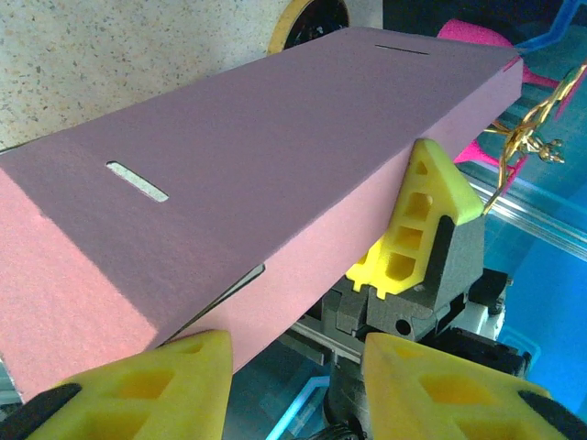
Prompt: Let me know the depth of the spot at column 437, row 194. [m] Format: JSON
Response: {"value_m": 0.131}

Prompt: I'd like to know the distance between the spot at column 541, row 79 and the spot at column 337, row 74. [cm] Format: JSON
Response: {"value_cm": 38.5}

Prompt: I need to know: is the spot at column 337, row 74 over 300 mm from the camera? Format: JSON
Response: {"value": false}

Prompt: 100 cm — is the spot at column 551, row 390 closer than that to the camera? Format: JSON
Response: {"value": true}

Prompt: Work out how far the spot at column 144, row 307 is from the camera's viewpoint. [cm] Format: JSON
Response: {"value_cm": 8.5}

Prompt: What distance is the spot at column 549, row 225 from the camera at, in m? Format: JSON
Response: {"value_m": 0.719}

